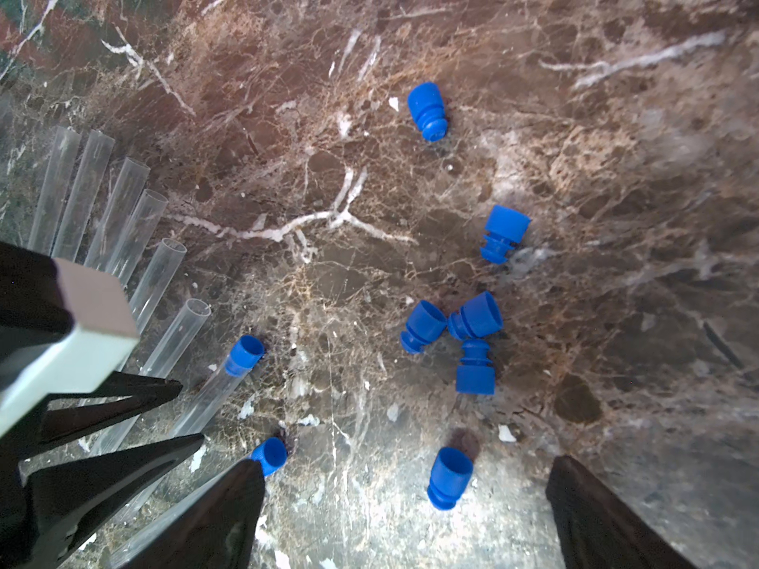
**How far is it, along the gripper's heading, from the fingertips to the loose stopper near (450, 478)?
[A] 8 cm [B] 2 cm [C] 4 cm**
[B] 2 cm

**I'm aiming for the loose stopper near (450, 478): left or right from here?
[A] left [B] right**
[B] right

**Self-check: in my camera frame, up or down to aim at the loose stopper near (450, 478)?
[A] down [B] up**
[A] down

